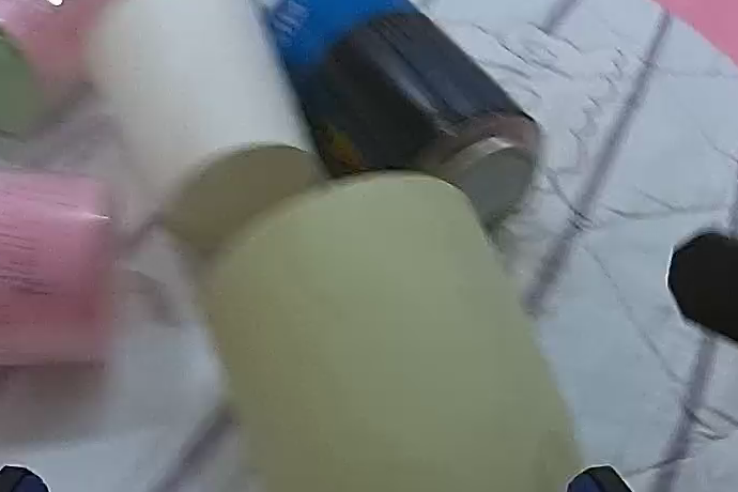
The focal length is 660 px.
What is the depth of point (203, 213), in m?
0.20
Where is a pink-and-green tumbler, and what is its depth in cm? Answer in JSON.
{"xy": [62, 14], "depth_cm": 23.2}
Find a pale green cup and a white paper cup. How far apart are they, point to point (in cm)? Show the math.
Pale green cup: pixel (394, 420), depth ≈ 12.8 cm
White paper cup: pixel (201, 100), depth ≈ 19.6 cm
Difference in the image plane ≈ 9.8 cm
Depth difference = 19.6 - 12.8 = 6.8 cm
Straight-line distance = √(difference in the image plane² + depth difference²) = √(9.8² + 6.8²) = 11.9 cm
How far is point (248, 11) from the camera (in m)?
0.23
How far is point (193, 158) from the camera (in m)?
0.19
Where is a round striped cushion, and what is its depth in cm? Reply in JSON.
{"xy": [693, 185], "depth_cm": 26.0}
